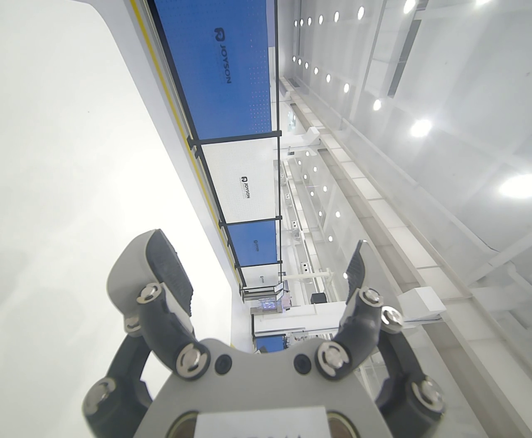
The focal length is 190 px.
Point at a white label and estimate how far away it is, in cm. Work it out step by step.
Position in the image: (298, 422)
Opposite edges: (196, 422), (327, 422)
Size in pixels = 327 − 196 = 131 px
Real size ≈ 3.5 cm
Depth = focal length × real size / size in pixels = 190 × 3.5 / 131 = 5.1 cm
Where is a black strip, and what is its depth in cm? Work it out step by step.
Position in the image: (272, 134)
Opposite edges: (192, 143), (281, 133)
Size in pixels = √((281 − 192)² + (143 − 133)²) = 90 px
Real size ≈ 100.3 cm
Depth = focal length × real size / size in pixels = 190 × 100.3 / 90 = 211.7 cm
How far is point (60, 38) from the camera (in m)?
0.199
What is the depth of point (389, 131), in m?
3.579
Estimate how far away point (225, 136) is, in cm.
219.3
